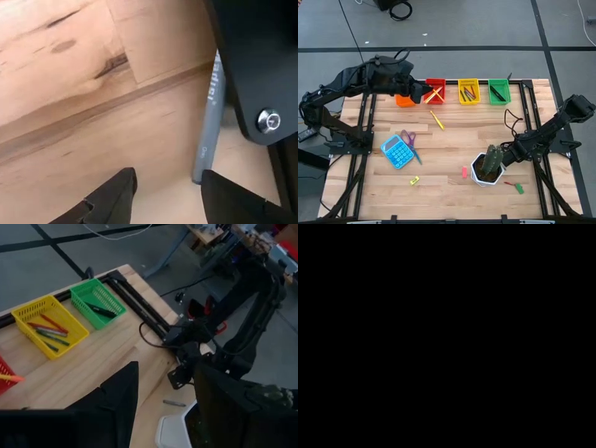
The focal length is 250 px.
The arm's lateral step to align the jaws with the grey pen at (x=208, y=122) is 0.016m right.
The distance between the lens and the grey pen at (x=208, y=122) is 0.104m.
